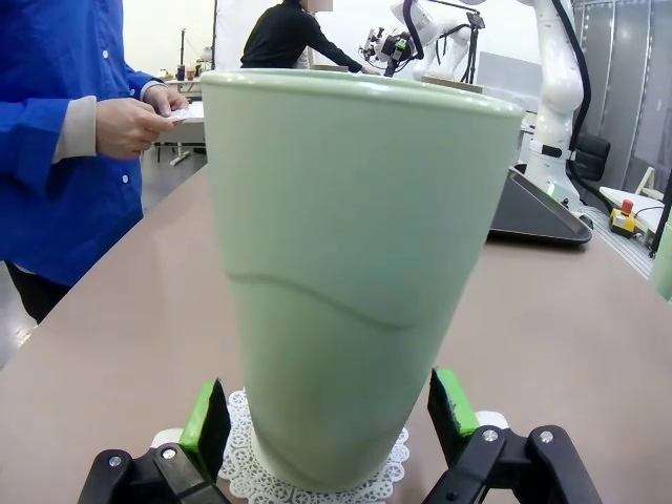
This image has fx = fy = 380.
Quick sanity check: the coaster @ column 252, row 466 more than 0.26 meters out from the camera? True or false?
false
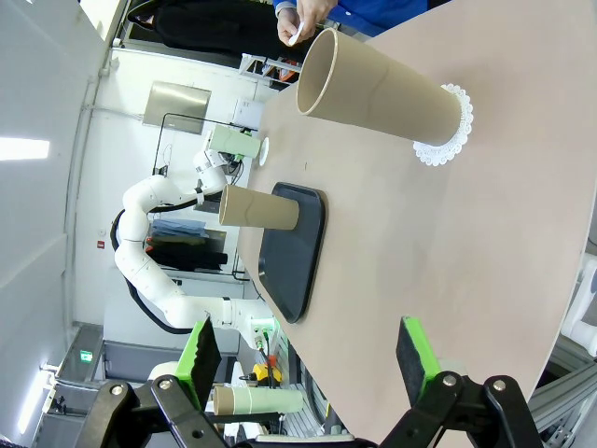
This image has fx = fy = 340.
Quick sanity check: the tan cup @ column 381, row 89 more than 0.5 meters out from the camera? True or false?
false
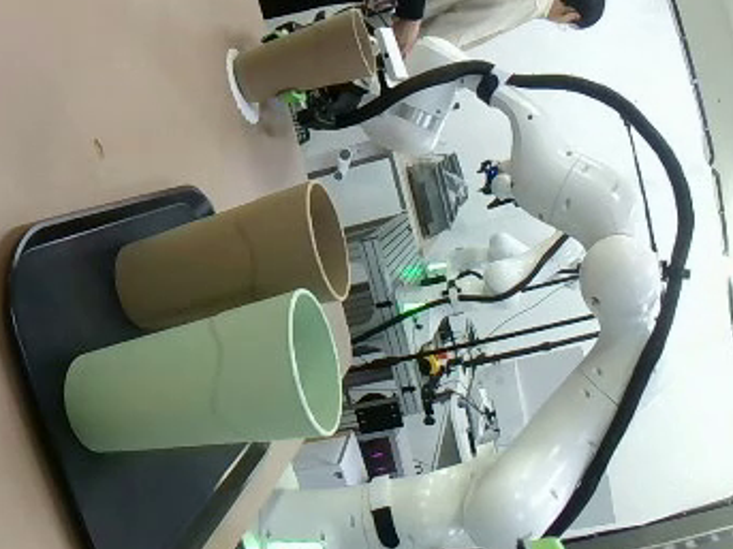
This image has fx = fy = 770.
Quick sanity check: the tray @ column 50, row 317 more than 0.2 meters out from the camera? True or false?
true
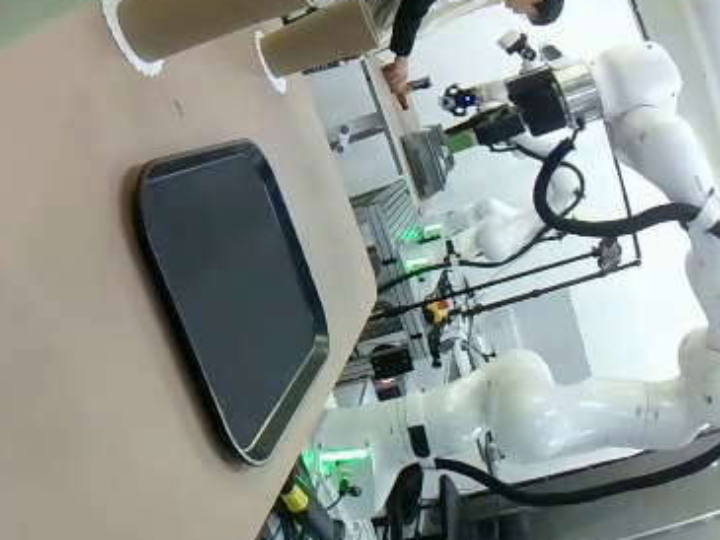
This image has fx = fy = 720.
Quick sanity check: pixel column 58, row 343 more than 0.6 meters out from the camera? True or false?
false
